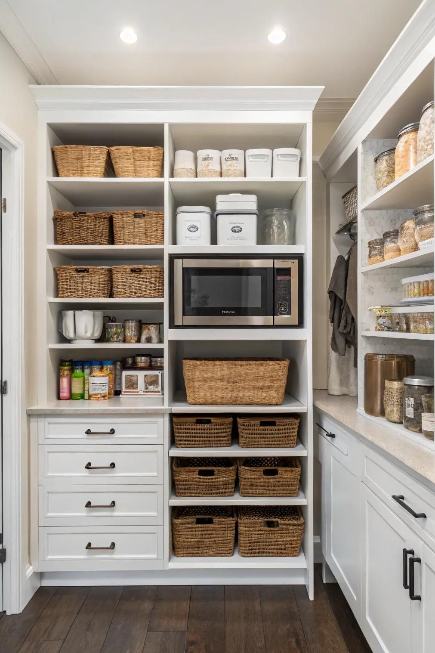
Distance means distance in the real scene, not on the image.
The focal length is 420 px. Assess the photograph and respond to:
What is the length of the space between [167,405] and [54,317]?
81 centimetres

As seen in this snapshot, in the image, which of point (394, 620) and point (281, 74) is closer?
point (394, 620)

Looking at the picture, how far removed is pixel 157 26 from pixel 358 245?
139 centimetres

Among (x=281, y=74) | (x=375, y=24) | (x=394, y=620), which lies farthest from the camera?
(x=281, y=74)

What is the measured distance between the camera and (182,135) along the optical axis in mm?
2280

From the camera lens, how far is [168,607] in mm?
1989

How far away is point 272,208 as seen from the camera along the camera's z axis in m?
2.43

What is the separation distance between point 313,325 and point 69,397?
154cm

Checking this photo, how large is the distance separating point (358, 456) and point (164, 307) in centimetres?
115

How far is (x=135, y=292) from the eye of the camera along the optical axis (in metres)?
2.21

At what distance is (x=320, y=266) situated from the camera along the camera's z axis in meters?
2.67

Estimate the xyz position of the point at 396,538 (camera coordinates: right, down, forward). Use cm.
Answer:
(58, 68, 134)

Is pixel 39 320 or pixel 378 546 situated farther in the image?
pixel 39 320

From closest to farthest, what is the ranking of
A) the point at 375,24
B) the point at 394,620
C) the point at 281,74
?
the point at 394,620
the point at 375,24
the point at 281,74

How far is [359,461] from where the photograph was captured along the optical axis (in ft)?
5.56

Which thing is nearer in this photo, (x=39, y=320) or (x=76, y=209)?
(x=39, y=320)

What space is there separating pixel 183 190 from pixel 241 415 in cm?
128

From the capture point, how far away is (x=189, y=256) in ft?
6.99

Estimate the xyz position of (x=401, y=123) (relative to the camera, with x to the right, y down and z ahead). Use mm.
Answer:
(813, -899, 1843)

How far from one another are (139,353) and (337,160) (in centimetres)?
164

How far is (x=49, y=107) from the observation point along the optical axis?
2.15 metres

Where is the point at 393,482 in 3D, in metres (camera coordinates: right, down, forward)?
(0.59, 0.52, 1.39)

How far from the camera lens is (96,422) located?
2.14 meters
